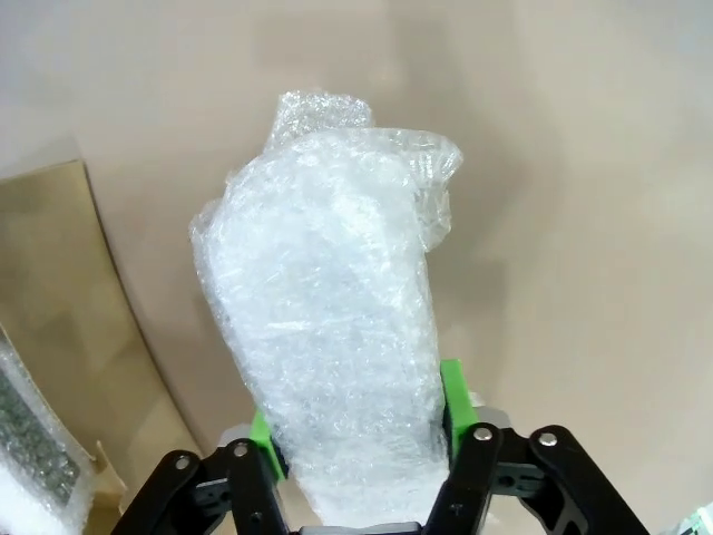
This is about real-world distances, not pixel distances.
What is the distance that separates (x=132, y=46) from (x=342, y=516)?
0.693 feet

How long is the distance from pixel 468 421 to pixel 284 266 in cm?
6.5

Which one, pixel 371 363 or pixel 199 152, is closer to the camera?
pixel 371 363

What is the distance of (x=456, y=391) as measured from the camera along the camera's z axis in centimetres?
11.9

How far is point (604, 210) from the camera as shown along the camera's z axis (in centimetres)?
17.0

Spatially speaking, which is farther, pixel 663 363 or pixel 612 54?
pixel 663 363

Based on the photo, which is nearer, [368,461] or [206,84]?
[368,461]

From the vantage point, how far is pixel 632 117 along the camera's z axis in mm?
153

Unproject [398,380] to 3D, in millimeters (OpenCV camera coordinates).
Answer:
(10, 29, 106)

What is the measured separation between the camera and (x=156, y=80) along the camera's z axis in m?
0.145

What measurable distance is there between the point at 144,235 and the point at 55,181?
0.051m

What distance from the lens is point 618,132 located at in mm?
156

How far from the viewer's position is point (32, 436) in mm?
168

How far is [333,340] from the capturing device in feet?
0.330

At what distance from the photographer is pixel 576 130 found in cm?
15.7

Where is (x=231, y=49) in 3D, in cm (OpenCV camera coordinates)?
(-5.3, -9.2, 14.3)

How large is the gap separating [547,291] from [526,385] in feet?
0.184

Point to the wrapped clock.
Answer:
[335,336]
